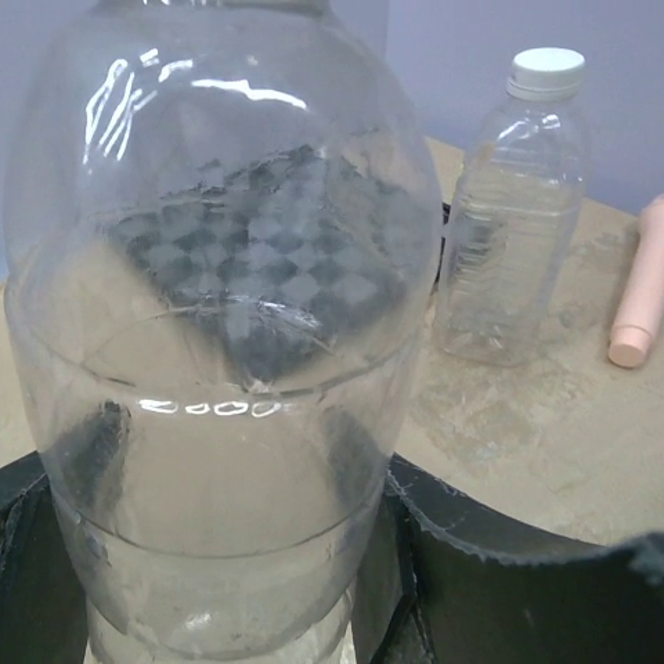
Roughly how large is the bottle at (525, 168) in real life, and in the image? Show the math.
Physical size ~ 23.2 cm
Edges: (477, 360), (555, 49)
Apparent size = sqrt((555 - 477)**2 + (360 - 49)**2) = 321 px
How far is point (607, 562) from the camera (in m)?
0.040
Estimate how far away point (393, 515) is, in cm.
8.9
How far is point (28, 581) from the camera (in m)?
0.089
